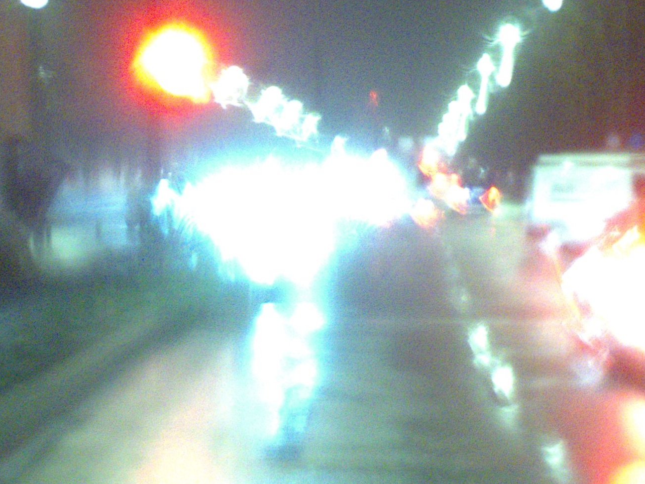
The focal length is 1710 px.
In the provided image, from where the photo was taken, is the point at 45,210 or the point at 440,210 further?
the point at 440,210

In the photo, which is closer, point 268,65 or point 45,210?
point 45,210

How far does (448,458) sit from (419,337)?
289 inches

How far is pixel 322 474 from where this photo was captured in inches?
362

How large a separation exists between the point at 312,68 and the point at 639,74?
14.3 meters

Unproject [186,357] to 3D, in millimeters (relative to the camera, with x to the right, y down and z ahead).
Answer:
(-1232, 1040, 15414)

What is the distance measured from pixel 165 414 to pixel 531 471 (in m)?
3.22

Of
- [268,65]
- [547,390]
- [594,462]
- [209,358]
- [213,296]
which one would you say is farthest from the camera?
[268,65]

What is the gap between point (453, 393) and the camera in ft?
42.1

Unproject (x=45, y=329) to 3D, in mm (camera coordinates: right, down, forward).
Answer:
(-2730, 860, 16782)

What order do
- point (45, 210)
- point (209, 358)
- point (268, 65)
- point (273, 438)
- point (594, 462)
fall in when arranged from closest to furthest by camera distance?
point (594, 462) → point (273, 438) → point (209, 358) → point (45, 210) → point (268, 65)

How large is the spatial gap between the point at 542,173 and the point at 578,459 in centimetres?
2629

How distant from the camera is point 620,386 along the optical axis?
1348 cm

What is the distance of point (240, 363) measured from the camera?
14541 mm

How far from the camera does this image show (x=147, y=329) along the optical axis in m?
16.4

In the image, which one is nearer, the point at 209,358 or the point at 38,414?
the point at 38,414

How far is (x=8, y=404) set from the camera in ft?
35.9

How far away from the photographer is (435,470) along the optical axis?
942cm

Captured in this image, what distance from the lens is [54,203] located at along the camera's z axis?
16886 millimetres

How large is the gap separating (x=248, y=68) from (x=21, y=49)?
44.3 metres

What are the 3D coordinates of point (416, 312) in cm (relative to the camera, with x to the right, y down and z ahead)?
(108, 81, 1973)

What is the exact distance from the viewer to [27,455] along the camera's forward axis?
9816 millimetres

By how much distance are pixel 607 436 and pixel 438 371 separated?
3.68m
